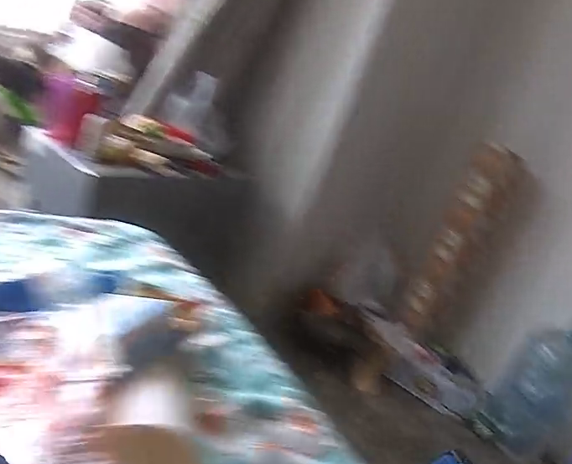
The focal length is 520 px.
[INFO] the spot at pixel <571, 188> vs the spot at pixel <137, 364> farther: The spot at pixel <571, 188>
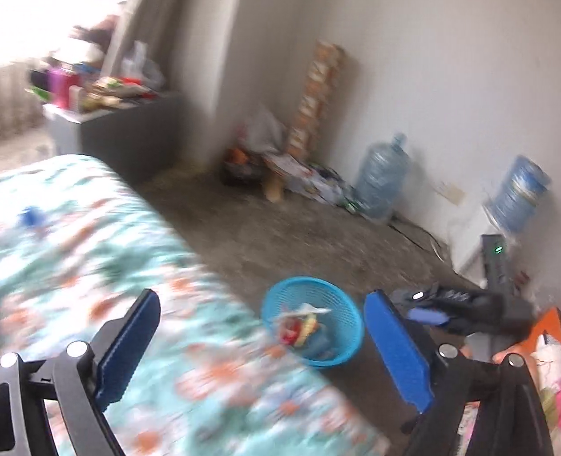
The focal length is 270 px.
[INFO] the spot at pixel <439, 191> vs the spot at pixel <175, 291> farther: The spot at pixel <439, 191>
